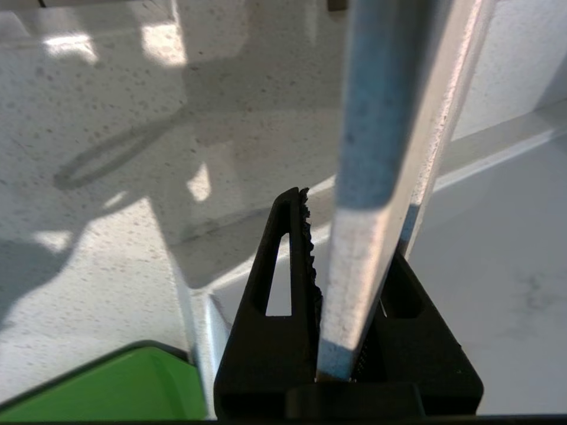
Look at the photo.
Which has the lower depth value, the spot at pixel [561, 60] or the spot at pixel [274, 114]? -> the spot at pixel [274, 114]
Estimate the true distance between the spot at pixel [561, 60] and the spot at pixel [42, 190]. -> approx. 21.7 inches
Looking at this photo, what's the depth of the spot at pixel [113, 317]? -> approx. 12.6 inches
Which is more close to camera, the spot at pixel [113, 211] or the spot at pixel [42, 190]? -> the spot at pixel [42, 190]
